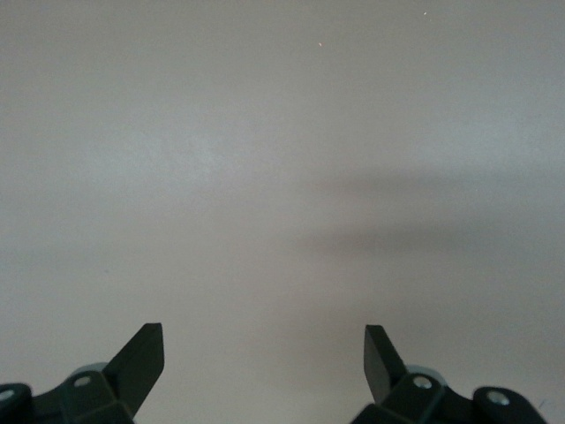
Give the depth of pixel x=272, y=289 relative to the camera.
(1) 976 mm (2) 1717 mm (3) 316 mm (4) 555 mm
(4) 555 mm
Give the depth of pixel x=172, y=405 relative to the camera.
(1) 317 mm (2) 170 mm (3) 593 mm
(3) 593 mm
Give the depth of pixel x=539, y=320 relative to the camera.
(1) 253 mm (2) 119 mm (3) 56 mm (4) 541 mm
(4) 541 mm
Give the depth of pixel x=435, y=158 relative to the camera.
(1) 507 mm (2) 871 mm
(1) 507 mm
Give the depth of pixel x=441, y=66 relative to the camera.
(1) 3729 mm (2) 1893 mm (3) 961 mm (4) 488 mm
(4) 488 mm
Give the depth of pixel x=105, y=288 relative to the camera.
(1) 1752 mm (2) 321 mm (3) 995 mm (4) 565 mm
(4) 565 mm
